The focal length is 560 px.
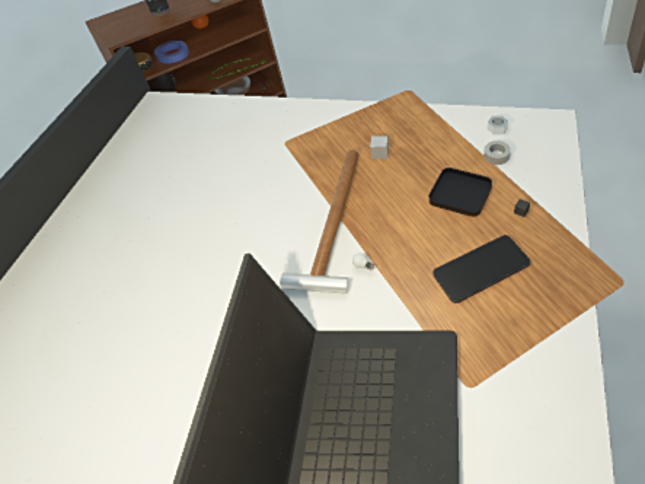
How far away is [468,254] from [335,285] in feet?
0.750

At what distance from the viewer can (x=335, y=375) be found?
33.08 inches

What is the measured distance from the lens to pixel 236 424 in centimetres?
68.4

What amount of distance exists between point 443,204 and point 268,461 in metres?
0.516

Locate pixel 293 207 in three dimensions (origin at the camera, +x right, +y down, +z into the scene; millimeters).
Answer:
(-51, -66, 1087)

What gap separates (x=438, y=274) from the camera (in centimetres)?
91.9

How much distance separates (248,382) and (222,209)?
47.3cm

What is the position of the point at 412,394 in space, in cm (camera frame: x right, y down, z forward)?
(12.9, 21.3, 79.9)

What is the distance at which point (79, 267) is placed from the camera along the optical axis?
108.4 cm

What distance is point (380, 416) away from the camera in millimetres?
789

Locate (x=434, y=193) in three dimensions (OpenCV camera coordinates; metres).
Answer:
(0.214, -0.092, 1.042)

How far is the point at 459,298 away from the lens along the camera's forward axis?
88.4cm

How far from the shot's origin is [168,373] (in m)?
0.913

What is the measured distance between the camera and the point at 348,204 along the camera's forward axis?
1.066m

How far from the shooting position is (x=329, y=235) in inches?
39.15
